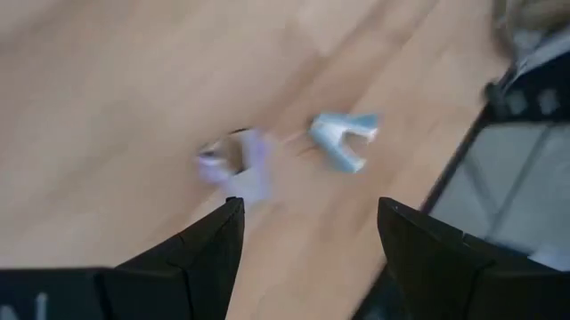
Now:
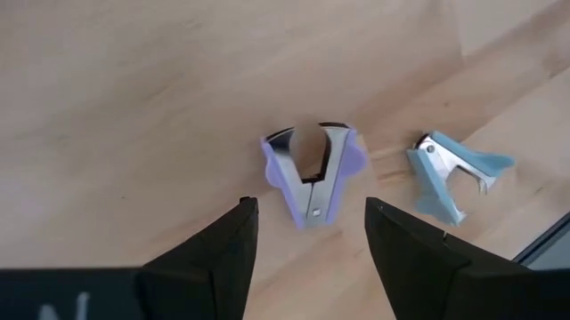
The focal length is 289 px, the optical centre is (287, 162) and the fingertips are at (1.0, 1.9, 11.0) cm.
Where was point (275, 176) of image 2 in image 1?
[215, 174]
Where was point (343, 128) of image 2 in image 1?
[248, 130]
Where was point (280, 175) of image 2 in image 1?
[217, 173]
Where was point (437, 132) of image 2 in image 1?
[321, 113]
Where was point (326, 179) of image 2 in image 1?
[252, 167]
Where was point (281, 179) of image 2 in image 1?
[220, 175]
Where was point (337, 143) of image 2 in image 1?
[249, 140]
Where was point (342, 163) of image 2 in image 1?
[261, 153]
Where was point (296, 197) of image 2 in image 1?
[236, 185]
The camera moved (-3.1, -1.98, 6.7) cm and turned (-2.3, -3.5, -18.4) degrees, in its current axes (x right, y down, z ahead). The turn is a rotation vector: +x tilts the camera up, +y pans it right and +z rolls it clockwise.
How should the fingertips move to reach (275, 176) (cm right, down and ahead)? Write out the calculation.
Match in image 1: (215, 174)
Lens distortion: small
Without the rotation = (215, 174) rotated by (2.3, 3.5, 18.4) degrees = (235, 142)
Parallax in x = 235 − 275 = -40 px
Pixels from centre = 235 − 287 = -52 px
Depth = (focal length × move right − pixels from centre × move ahead) / parallax = (289 × (-3.1) − (-52) × 6.7) / (-40) = (-895.9 − (-348.4)) / (-40) = -547.5 / (-40) = 13.7 cm
Right of the camera = (x − centre x) × depth / focal length = (275 − 287) × 13.7 / 289 = -0.6 cm
Down from the camera = (y − centre y) × depth / focal length = (176 − 162) × 13.7 / 289 = 0.7 cm
From the fingertips = (right, down, depth) − fingertips = (-0.6, 0.7, 13.7) − (1.0, 1.9, 11.0) = (-1.6, -1.2, 2.7) cm
Between the fingers? no
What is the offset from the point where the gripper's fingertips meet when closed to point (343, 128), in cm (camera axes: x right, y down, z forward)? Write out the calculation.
Match in image 1: (248, 130)
Lens distortion: small
Without the rotation = (248, 130) rotated by (2.3, 3.5, 18.4) degrees = (279, 111)
Parallax in x = 279 − 343 = -64 px
Pixels from centre = 279 − 287 = -8 px
Depth = (focal length × move right − pixels from centre × move ahead) / parallax = (289 × (-3.1) − (-8) × 6.7) / (-64) = (-895.9 − (-53.6)) / (-64) = -842.3 / (-64) = 13.2 cm
Right of the camera = (x − centre x) × depth / focal length = (343 − 287) × 13.2 / 289 = 2.6 cm
Down from the camera = (y − centre y) × depth / focal length = (128 − 162) × 13.2 / 289 = -1.6 cm
From the fingertips = (right, down, depth) − fingertips = (2.6, -1.6, 13.2) − (1.0, 1.9, 11.0) = (1.6, -3.5, 2.2) cm
Between the fingers? no
